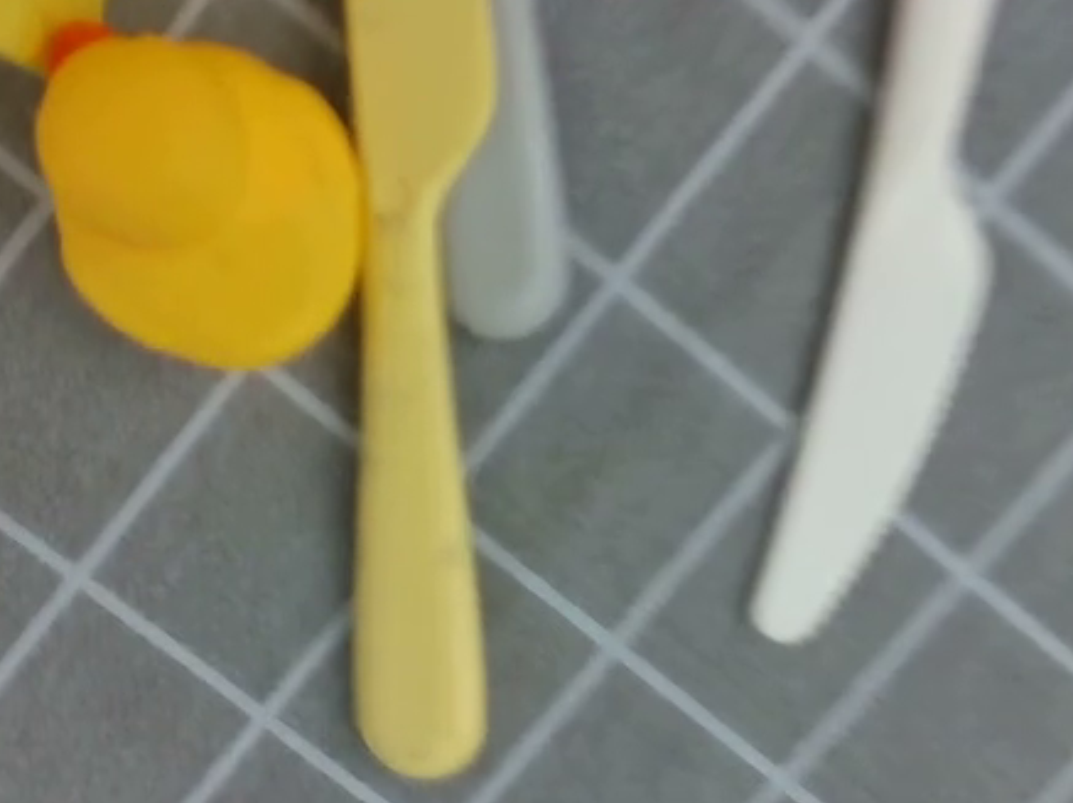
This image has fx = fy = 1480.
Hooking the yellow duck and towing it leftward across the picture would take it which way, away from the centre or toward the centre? away from the centre
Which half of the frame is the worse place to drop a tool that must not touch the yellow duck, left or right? left
